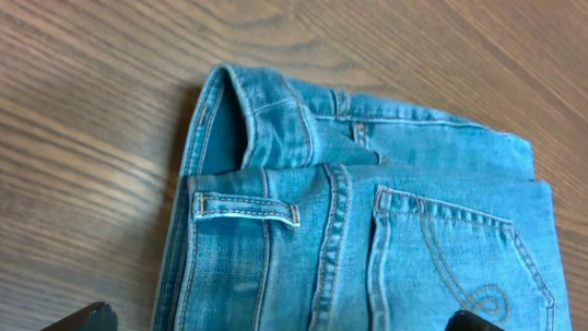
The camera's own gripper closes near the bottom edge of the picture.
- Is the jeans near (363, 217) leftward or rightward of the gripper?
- right
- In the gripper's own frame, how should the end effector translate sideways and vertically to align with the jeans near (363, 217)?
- Move the gripper 44 millimeters to the right and 23 millimeters down.
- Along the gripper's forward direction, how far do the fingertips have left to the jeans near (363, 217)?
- 99 millimeters or so.
